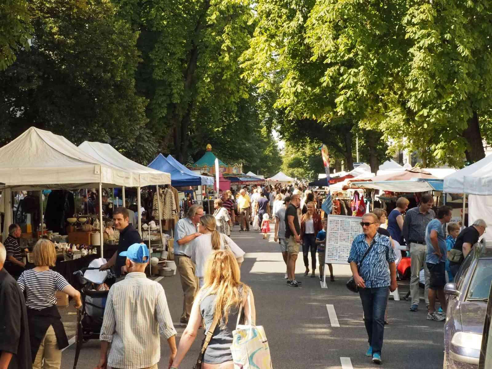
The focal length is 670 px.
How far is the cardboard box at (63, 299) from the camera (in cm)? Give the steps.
Edge pixels: (61, 291), (61, 307)
Real span ~ 28.0 cm
Span in the image = 307 - 291 = 16 px
Distance = focal length * real span / span in the image = 670 * 28.0 / 16 = 1172.5 cm
